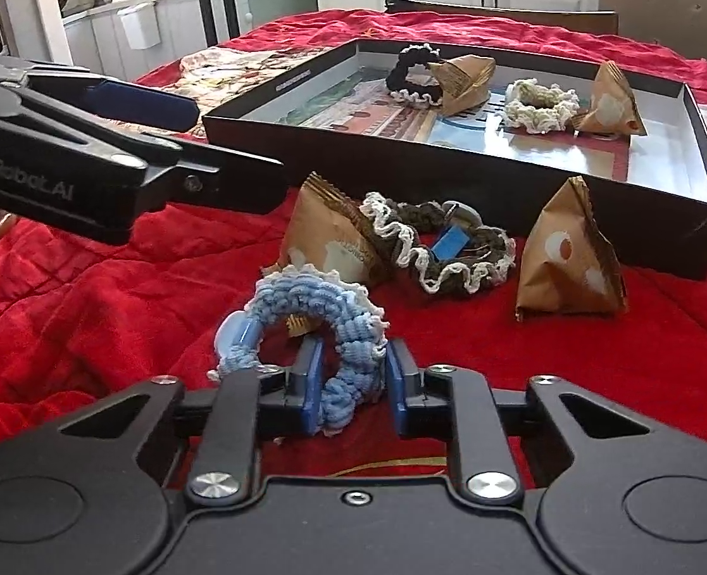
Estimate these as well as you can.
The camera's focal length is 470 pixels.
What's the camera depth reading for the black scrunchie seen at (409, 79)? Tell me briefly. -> The black scrunchie seen at (409, 79) appears at a camera distance of 369 millimetres.
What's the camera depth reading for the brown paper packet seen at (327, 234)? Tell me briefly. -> The brown paper packet seen at (327, 234) appears at a camera distance of 191 millimetres.
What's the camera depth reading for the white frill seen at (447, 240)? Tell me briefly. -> The white frill seen at (447, 240) appears at a camera distance of 218 millimetres.
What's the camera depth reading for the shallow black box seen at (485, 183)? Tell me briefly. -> The shallow black box seen at (485, 183) appears at a camera distance of 219 millimetres.
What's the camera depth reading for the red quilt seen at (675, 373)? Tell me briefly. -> The red quilt seen at (675, 373) appears at a camera distance of 153 millimetres.
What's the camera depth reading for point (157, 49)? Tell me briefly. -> Point (157, 49) appears at a camera distance of 2574 millimetres.
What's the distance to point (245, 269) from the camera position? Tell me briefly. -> Along the camera's viewing axis, point (245, 269) is 232 millimetres out.
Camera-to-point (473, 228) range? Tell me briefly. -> Point (473, 228) is at a depth of 226 millimetres.
